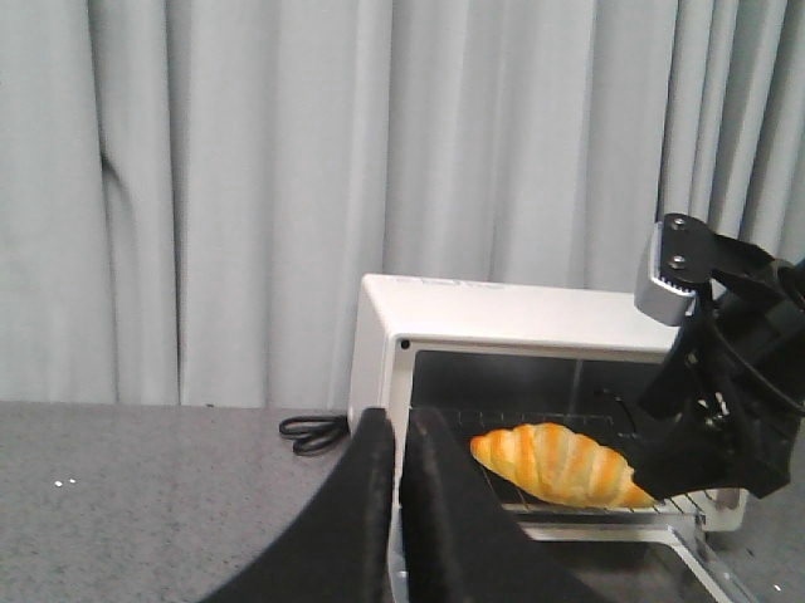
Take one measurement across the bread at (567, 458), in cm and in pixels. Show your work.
Actual size ≈ 6.0 cm
Opposite edges: (549, 501), (578, 434)
Apparent size = √((578 − 549)² + (501 − 434)²) = 73 px
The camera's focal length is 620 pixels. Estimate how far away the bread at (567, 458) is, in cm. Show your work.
Distance from the camera = focal length × actual size / apparent size = 620 × 6.0 / 73 = 51.0 cm
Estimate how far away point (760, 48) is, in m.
0.810
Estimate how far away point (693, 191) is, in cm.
86.1
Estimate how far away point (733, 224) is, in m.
0.885
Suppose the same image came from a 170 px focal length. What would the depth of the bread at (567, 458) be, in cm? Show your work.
Distance from the camera = focal length × actual size / apparent size = 170 × 6.0 / 73 = 14.0 cm
